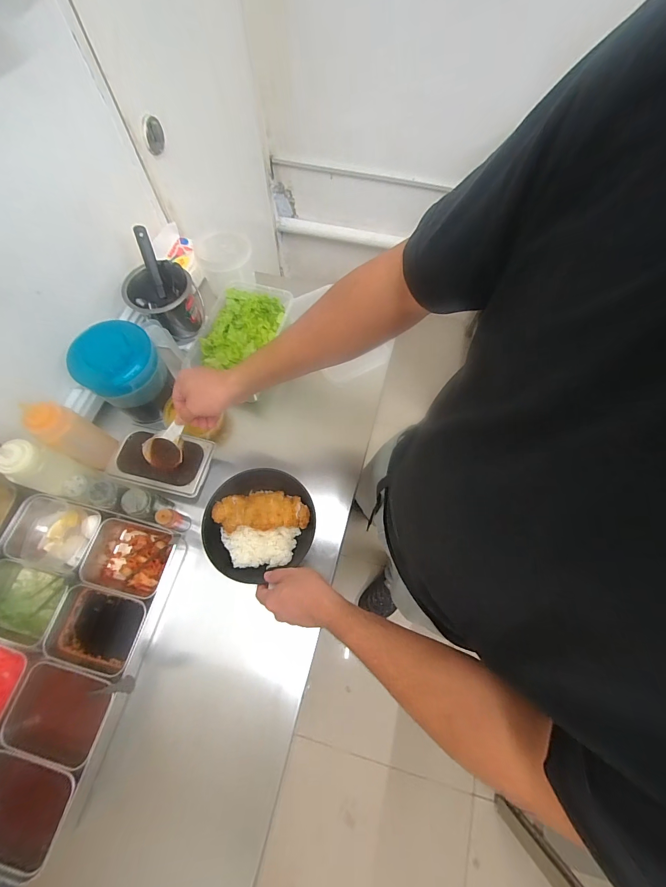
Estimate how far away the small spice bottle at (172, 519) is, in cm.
58.8
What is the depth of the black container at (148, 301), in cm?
72.5
